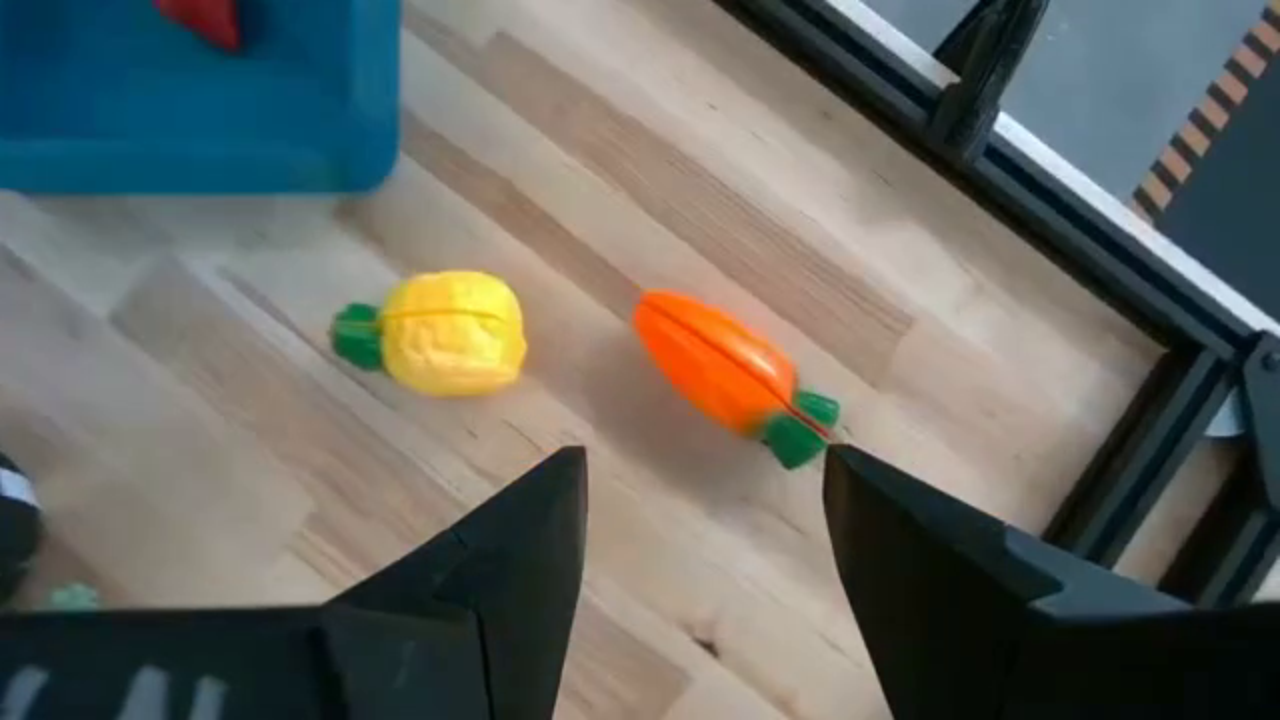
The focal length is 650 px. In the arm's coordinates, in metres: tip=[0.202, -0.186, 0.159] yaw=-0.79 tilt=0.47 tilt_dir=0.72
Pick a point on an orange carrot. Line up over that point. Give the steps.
Orange carrot: at (731, 375)
Spot straight below the gripper: (666, 447)
Offset right in the picture ≈ 0.023 m
Offset up in the picture ≈ 0.028 m
Picture right, in the arm's axes = (cos(yaw), sin(yaw)) = (cos(-0.79), sin(-0.79)) = (0.704, -0.710)
Picture up, in the arm's axes = (-sin(yaw), cos(yaw)) = (0.710, 0.704)
Move = offset right × picture right + offset up × picture up = 0.023 × (0.704, -0.710) + 0.028 × (0.710, 0.704) = (0.036, 0.003) m
Target = tip + move = (0.202, -0.186) + (0.036, 0.003) = (0.238, -0.183) m
Length of the move = √(0.036² + 0.003²) = 0.036 m
Lined up before moving (within 0.02 m)? 0.036 ≥ 0.02, so no
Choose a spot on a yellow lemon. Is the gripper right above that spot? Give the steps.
Yellow lemon: at (451, 333)
Spot straight below the gripper: (666, 447)
Offset right in the picture ≈ -0.079 m
Offset up in the picture ≈ 0.042 m
Picture right, in the arm's axes = (cos(yaw), sin(yaw)) = (cos(-0.79), sin(-0.79)) = (0.704, -0.710)
Picture up, in the arm's axes = (-sin(yaw), cos(yaw)) = (0.710, 0.704)
Move = offset right × picture right + offset up × picture up = -0.079 × (0.704, -0.710) + 0.042 × (0.710, 0.704) = (-0.026, 0.086) m
Target = tip + move = (0.202, -0.186) + (-0.026, 0.086) = (0.176, -0.100) m
Length of the move = √((-0.026)² + 0.086²) = 0.090 m
Lined up (within 0.02 m)? 0.090 ≥ 0.02, so no
